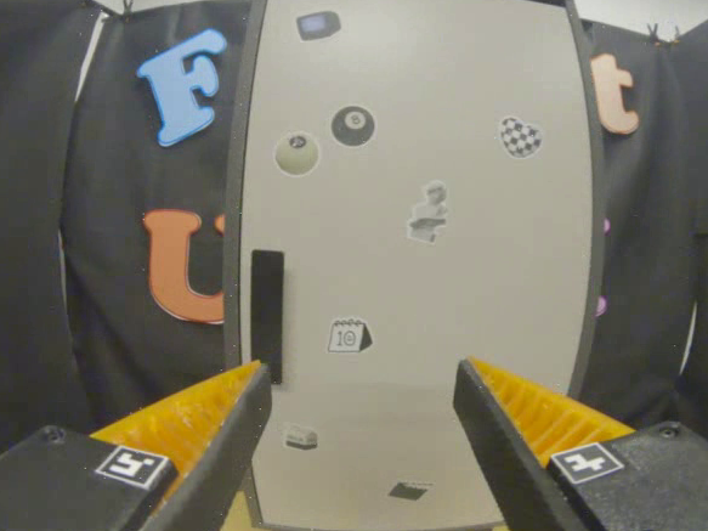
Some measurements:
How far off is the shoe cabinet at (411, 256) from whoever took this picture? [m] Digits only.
0.363
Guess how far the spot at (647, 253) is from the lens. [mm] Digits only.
848
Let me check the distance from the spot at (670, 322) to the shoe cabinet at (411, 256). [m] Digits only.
1.028
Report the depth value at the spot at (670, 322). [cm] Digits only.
85.1
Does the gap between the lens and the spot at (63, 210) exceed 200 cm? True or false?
false
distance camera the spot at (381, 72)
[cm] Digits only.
33.7
